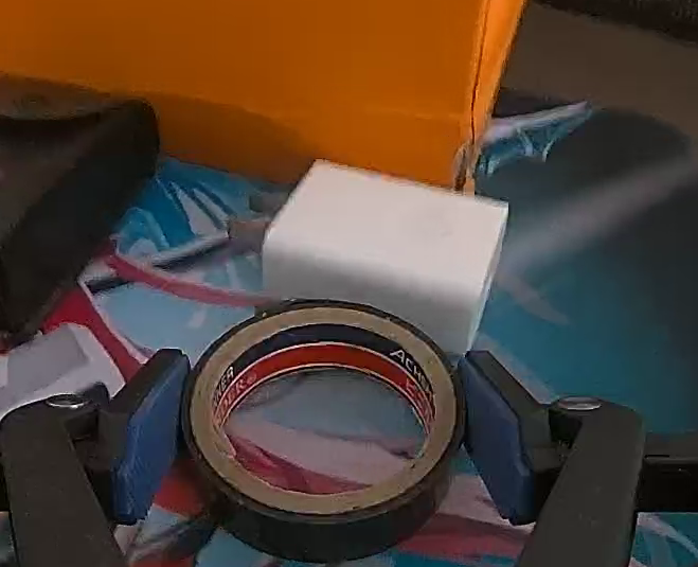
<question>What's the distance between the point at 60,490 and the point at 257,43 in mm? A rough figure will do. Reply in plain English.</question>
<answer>Approximately 148mm.</answer>
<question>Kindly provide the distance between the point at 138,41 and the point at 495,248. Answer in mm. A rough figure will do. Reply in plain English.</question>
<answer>Just about 113mm.</answer>
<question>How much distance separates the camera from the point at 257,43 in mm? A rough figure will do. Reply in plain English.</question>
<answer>It's roughly 198mm from the lens.</answer>
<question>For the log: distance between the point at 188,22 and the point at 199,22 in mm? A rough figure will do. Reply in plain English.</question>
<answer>Close to 4mm.</answer>
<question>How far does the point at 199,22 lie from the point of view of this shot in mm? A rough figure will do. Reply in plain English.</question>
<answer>The camera is 199mm from the point at 199,22.</answer>
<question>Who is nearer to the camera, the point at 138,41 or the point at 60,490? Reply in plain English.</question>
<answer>The point at 60,490.</answer>
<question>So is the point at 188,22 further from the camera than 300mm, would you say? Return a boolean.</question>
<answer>False</answer>
